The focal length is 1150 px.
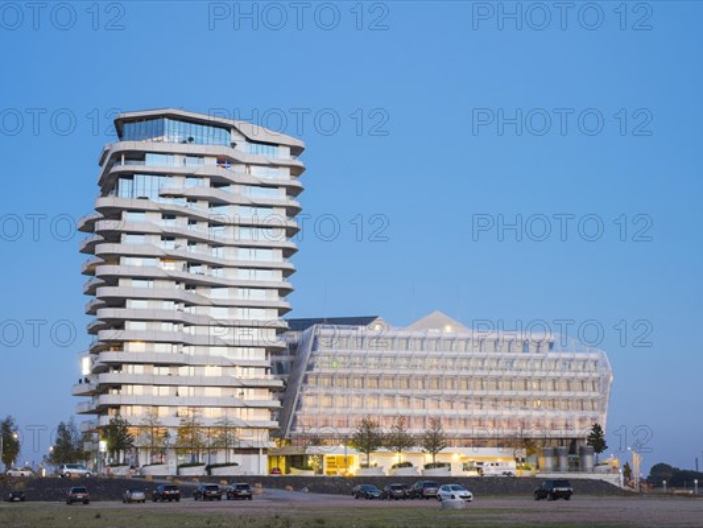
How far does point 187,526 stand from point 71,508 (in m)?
25.5

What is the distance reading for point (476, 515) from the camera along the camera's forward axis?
2274 inches

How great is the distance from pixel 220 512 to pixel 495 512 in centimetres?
1489

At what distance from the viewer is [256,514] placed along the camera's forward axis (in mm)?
60159

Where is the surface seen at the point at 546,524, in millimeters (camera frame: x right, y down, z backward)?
(8203, 10963, -48349)

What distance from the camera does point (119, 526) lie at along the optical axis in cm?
4982

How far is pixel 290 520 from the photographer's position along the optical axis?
52.0 metres

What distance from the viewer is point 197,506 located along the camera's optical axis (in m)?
76.3

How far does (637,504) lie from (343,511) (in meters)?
22.7

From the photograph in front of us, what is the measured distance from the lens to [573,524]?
48.1 metres

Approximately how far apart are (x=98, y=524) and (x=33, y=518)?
870cm

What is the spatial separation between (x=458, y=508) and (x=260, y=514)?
1280 cm

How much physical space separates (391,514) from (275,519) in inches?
363

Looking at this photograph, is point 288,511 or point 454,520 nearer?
point 454,520

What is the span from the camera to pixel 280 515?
58.1 metres

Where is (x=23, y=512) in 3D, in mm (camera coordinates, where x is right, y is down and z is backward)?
(-18718, 14191, -65212)

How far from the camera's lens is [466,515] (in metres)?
57.9

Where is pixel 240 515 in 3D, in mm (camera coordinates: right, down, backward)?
(-5585, 12684, -57808)

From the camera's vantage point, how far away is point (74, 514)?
207 feet
